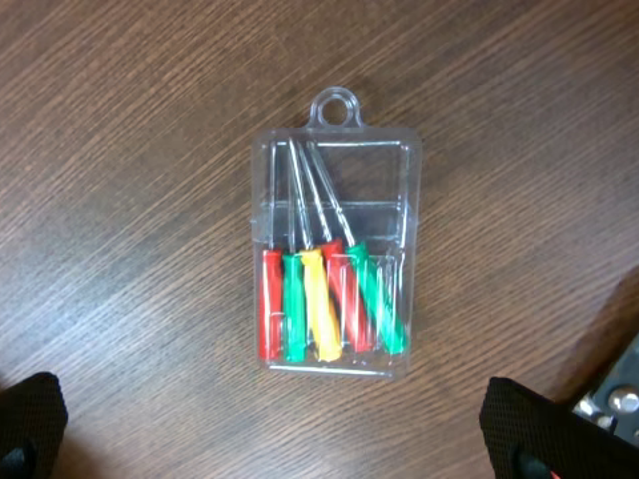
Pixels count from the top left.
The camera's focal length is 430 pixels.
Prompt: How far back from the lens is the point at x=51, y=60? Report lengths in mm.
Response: Approximately 198 millimetres

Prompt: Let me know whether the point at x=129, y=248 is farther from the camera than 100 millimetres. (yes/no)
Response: Yes

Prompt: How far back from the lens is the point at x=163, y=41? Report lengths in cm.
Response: Approximately 19.5 centimetres

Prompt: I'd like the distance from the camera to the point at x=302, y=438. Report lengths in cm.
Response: Approximately 23.1 centimetres

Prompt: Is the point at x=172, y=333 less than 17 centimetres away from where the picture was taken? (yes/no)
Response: No

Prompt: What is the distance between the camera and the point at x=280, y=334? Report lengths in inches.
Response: Approximately 8.1 inches

